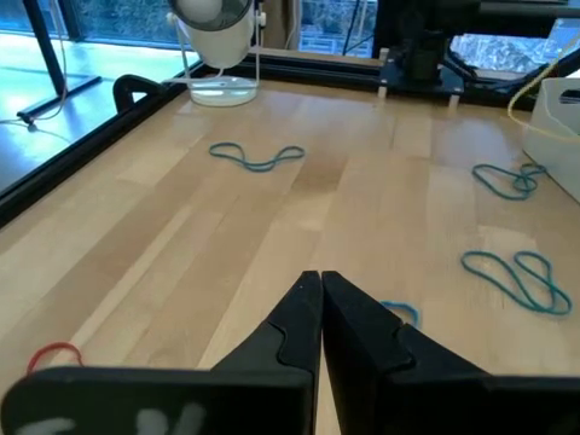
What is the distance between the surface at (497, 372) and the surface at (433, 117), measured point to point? About 40.4 cm
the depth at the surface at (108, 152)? About 47.0 cm
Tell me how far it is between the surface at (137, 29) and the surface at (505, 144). About 372.7 cm
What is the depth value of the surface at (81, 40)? About 362.3 cm
